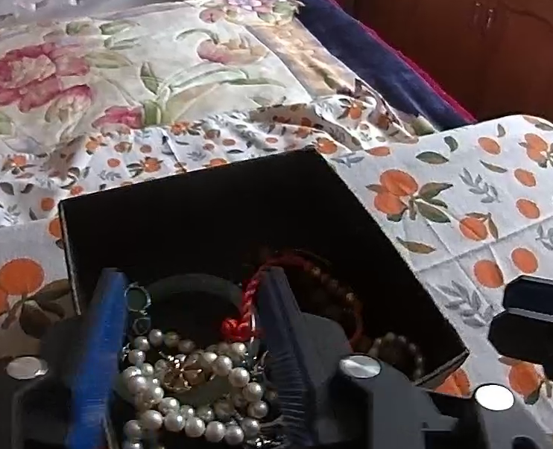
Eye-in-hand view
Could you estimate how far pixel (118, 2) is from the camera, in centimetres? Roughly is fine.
About 175 cm from the camera.
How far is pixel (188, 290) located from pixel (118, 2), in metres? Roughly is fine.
Approximately 1.93 m.
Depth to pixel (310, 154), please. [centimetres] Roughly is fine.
The camera is 22 cm from pixel (310, 154).
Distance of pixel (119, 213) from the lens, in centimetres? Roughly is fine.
Pixel (119, 213) sits about 20 cm away.
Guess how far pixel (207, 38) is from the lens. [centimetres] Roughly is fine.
The depth is 104 cm.
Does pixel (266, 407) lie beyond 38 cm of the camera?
nope
